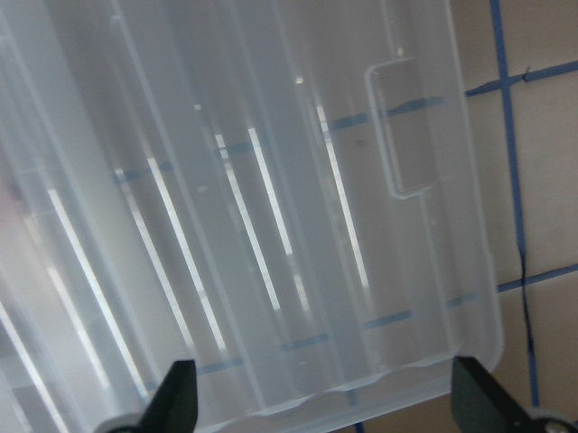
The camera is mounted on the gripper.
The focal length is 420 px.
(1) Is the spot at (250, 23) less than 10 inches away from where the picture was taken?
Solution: nope
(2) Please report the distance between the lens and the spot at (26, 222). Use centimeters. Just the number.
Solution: 41.6
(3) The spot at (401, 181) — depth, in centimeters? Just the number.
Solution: 46.1
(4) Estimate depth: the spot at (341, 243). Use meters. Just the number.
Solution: 0.469
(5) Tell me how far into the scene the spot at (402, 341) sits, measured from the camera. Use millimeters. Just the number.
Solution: 510
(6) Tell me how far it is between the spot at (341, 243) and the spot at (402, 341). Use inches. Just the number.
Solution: 6.0
